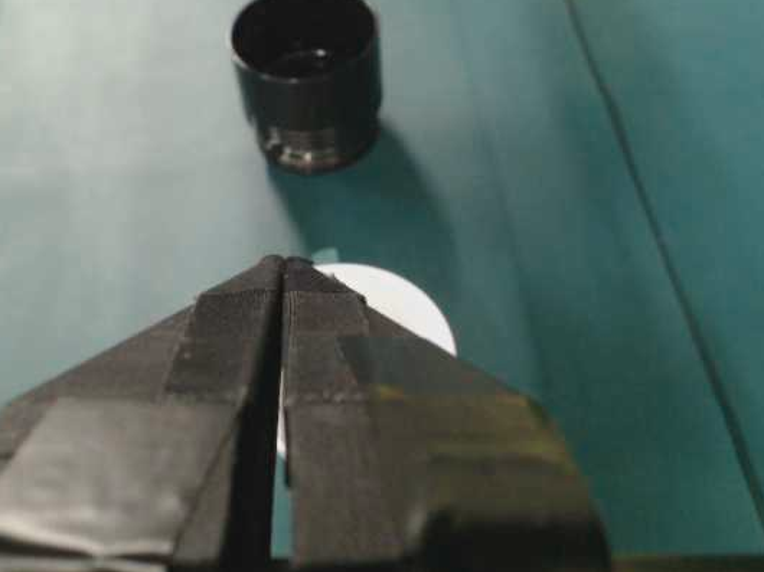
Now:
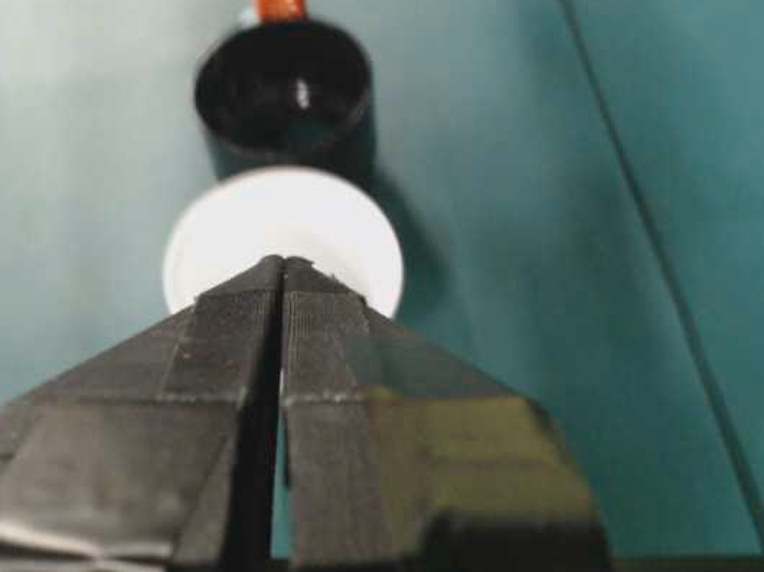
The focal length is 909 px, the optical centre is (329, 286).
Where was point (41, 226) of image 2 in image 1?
[101, 300]
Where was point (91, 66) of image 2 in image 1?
[154, 153]
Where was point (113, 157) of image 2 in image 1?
[171, 237]
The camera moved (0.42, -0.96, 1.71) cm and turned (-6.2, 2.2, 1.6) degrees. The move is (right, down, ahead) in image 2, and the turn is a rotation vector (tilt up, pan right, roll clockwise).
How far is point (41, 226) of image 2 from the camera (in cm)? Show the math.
In image 1: (101, 300)
Lens distortion: small
Without the rotation = (101, 300) rotated by (6.2, -2.2, -1.6) degrees = (62, 208)
Parallax in x = 62 - 41 = 21 px
Pixels from centre = 62 - 329 = -267 px
Depth = (focal length · move right - pixels from centre · move ahead) / parallax = (909 · 0.42 - (-267) · 1.71) / 21 = (381.78 - (-456.57)) / 21 = 838.35 / 21 = 39.9 cm
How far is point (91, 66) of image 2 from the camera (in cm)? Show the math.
In image 1: (154, 153)
Lens distortion: small
Without the rotation = (154, 153) rotated by (6.2, -2.2, -1.6) degrees = (108, 55)
Parallax in x = 108 - 91 = 17 px
Pixels from centre = 108 - 329 = -221 px
Depth = (focal length · move right - pixels from centre · move ahead) / parallax = (909 · 0.42 - (-221) · 1.71) / 17 = (381.78 - (-377.91)) / 17 = 759.69 / 17 = 44.7 cm
